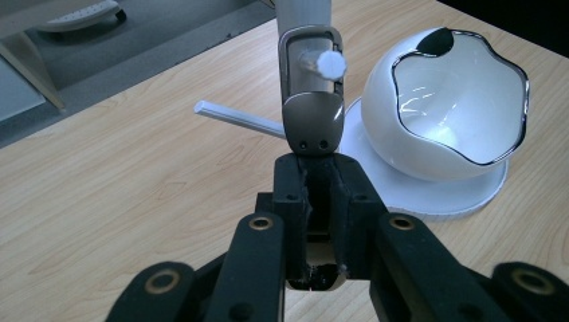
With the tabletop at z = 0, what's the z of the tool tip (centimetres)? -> 16.3 cm
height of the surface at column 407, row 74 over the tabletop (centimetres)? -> 7.0 cm
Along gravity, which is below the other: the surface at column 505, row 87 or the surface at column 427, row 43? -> the surface at column 505, row 87
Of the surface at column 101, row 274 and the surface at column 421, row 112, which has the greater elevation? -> the surface at column 421, row 112
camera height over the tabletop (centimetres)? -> 26.0 cm
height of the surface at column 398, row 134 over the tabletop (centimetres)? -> 8.3 cm
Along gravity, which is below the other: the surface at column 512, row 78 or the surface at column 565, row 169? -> the surface at column 565, row 169
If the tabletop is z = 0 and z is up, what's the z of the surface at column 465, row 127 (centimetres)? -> 3.2 cm
